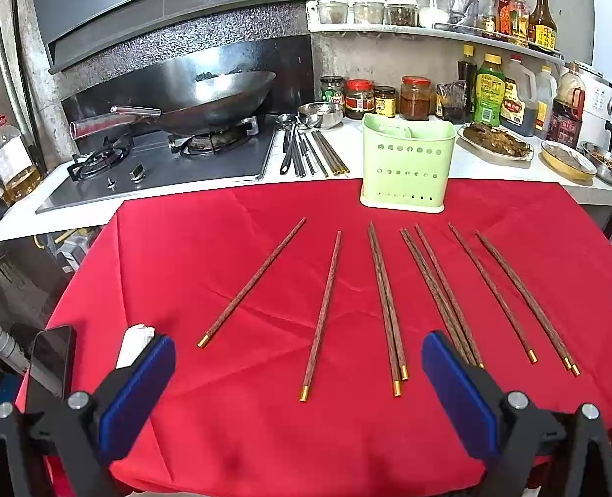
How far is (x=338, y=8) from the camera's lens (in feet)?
1.966

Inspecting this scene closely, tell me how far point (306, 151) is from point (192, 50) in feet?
1.700

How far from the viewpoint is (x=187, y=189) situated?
585 mm

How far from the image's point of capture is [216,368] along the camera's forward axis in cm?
29.6

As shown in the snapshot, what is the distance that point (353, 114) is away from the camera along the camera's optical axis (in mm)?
824

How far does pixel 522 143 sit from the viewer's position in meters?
0.638

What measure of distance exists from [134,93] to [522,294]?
1.146 metres

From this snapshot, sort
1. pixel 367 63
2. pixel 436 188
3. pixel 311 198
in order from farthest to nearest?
pixel 367 63
pixel 311 198
pixel 436 188

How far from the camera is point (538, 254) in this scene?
37.6 centimetres

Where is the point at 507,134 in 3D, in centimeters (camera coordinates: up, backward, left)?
(32.2, -68.0, -57.0)

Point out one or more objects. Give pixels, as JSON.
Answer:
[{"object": "wok", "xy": [209, 101]}]

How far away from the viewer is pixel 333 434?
0.785 feet

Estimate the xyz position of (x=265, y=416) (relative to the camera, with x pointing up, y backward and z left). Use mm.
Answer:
(-159, -256, 38)

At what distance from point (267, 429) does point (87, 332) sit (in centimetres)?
28.3

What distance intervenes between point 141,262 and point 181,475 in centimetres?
32.4

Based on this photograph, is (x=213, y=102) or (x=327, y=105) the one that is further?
(x=327, y=105)

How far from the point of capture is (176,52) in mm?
735

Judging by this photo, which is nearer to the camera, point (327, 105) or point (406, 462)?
point (406, 462)
